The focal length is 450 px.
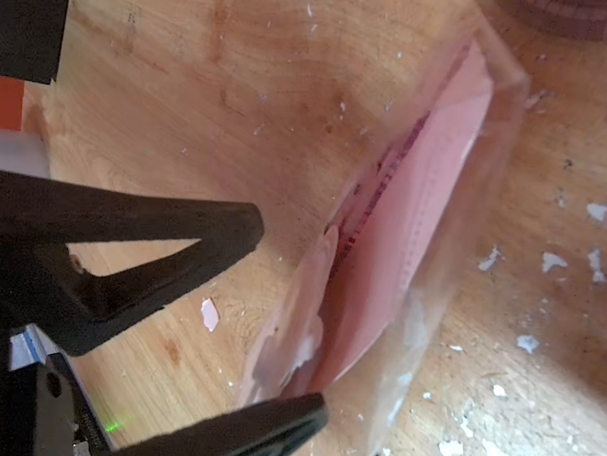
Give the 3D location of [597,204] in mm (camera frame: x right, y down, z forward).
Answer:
(76, -6, 106)

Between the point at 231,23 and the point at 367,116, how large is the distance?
0.10m

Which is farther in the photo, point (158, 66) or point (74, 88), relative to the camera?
point (74, 88)

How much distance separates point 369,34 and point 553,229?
90mm

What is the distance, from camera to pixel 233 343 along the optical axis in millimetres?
229

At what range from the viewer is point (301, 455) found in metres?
0.19

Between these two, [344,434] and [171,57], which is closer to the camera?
[344,434]

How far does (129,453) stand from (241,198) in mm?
130

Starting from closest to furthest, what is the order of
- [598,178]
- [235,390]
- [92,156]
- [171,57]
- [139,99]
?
[598,178], [235,390], [171,57], [139,99], [92,156]

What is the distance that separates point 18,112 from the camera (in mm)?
533

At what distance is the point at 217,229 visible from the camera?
0.16 meters

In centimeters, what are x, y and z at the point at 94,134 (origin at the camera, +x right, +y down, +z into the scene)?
(-15.0, -6.4, 35.3)

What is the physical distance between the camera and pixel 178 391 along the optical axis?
0.27m

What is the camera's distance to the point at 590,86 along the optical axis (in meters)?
0.11

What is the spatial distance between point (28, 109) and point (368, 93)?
42.1 centimetres

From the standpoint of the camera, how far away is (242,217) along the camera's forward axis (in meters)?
0.16

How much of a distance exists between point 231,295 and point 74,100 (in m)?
0.24

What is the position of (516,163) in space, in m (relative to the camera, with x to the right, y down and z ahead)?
(0.061, -0.017, 0.121)

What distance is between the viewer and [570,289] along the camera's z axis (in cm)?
11.1

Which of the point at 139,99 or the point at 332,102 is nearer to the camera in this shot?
the point at 332,102

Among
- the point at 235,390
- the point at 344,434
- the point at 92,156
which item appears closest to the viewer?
the point at 344,434

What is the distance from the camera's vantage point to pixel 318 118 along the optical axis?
0.591 ft
